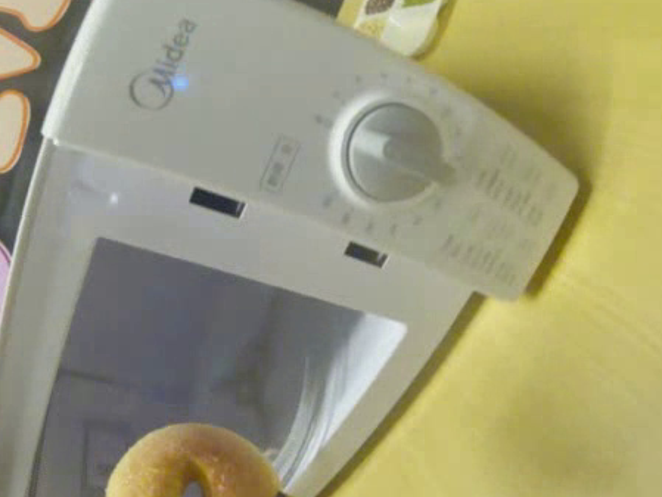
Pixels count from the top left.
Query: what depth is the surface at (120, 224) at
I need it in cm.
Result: approx. 18.0 centimeters
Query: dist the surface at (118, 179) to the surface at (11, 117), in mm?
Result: approx. 479 millimeters
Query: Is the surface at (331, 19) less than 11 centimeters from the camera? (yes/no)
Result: no
